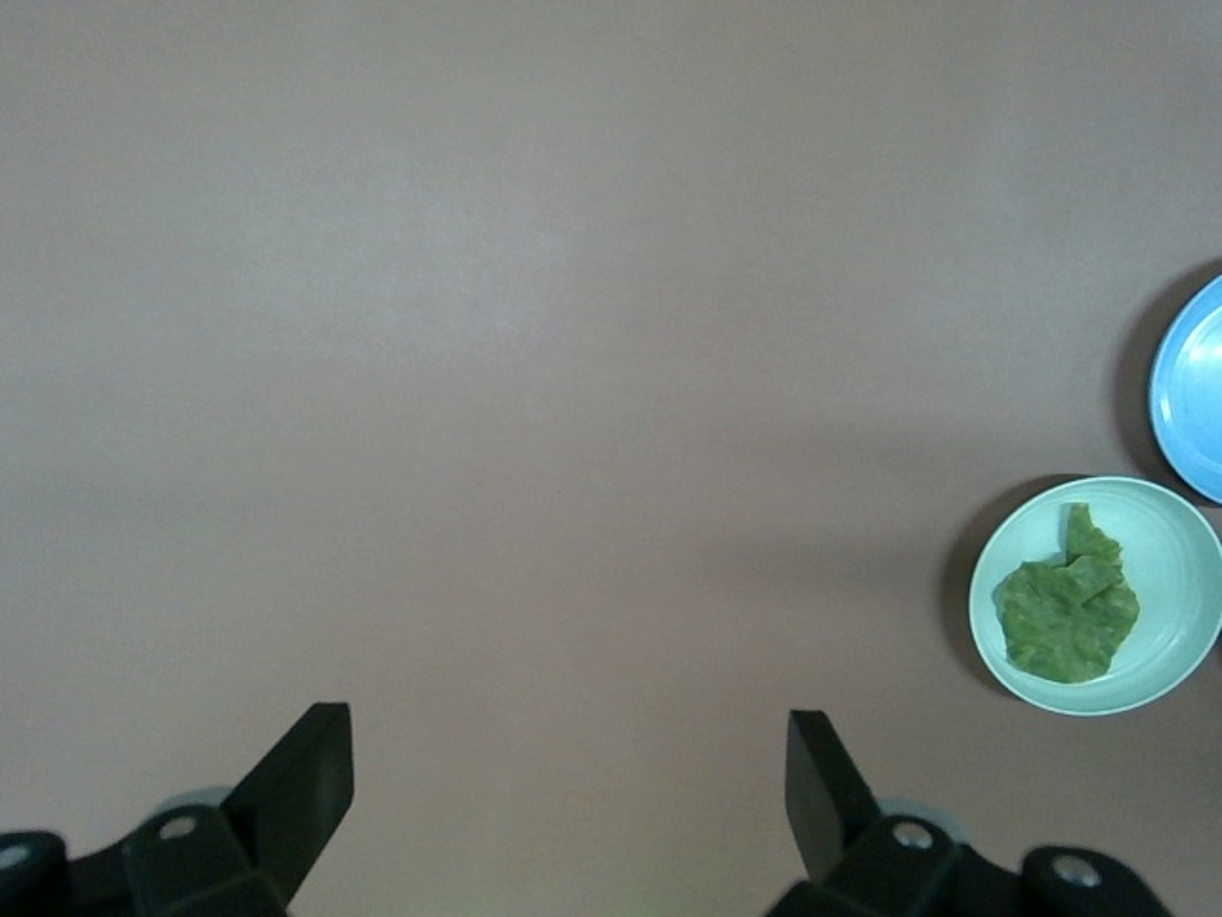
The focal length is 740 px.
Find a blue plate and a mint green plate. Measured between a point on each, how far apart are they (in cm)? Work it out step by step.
Blue plate: pixel (1186, 381), depth ≈ 57.3 cm
Mint green plate: pixel (1173, 553), depth ≈ 59.0 cm
Offset across the image ≈ 13.6 cm
Depth offset = 59.0 − 57.3 = 1.7 cm
Straight-line distance = √(offset across the image² + depth offset²) = √(13.6² + 1.7²) = 13.7 cm
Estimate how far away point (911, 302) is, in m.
0.582
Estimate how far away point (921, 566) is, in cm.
61.6
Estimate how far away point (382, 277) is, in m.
0.600
